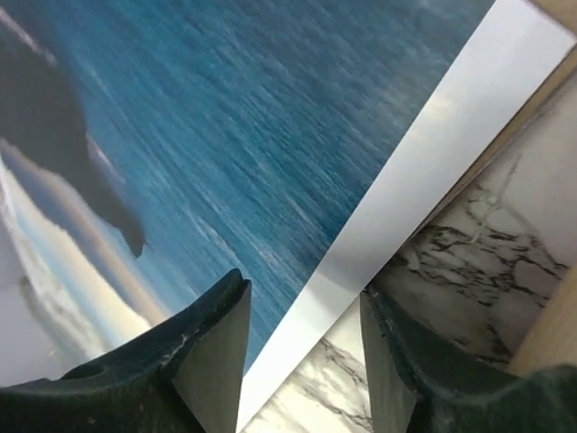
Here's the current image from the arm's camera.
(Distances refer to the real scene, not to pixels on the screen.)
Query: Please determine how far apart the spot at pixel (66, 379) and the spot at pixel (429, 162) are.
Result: The estimated distance from the spot at pixel (429, 162) to the spot at pixel (66, 379) is 3.4 in.
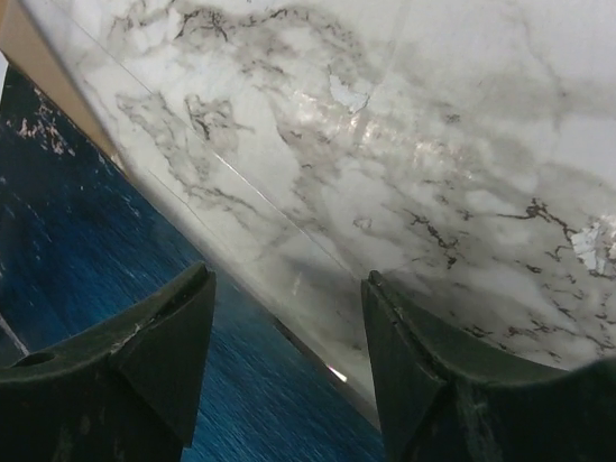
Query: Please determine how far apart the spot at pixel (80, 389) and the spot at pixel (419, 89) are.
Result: The estimated distance from the spot at pixel (419, 89) to the spot at pixel (80, 389) is 4.7 in.
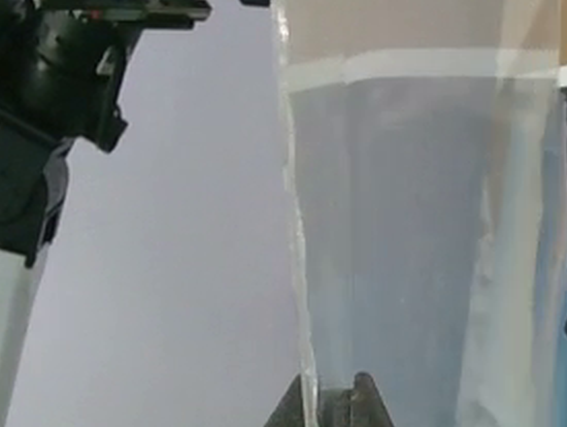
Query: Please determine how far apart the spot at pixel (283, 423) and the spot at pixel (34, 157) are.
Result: The estimated distance from the spot at pixel (34, 157) to the spot at pixel (283, 423) is 16.9 in.
